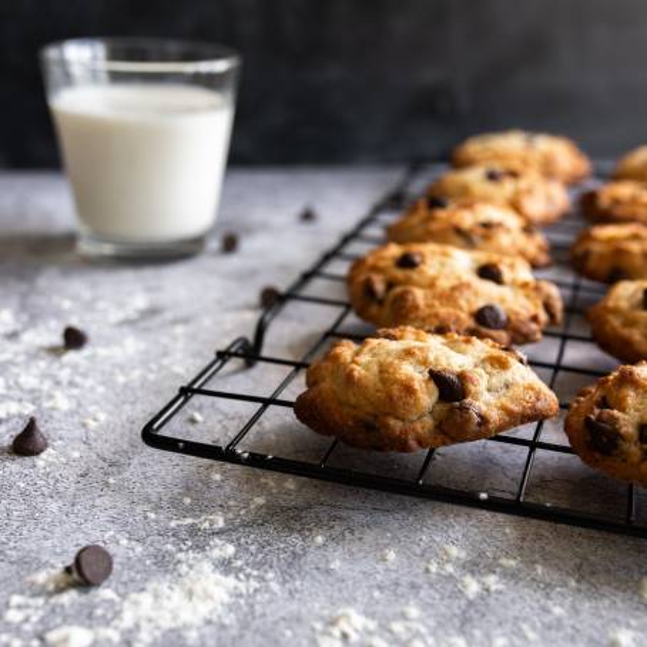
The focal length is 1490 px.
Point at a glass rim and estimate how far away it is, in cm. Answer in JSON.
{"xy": [148, 66], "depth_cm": 56.3}
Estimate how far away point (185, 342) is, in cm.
50.7
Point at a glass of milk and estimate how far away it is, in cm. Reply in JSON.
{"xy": [141, 138], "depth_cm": 56.3}
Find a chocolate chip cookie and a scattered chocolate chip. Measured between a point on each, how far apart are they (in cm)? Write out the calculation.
Chocolate chip cookie: pixel (421, 391), depth: about 40.2 cm
Scattered chocolate chip: pixel (91, 565), depth: about 37.7 cm
Offset across the image: about 9.5 cm
Depth offset = 40.2 - 37.7 = 2.5 cm
Distance = sqrt(offset across the image^2 + depth offset^2) = sqrt(9.5^2 + 2.5^2) = 9.8 cm
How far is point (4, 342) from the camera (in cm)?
50.1
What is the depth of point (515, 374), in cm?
41.2
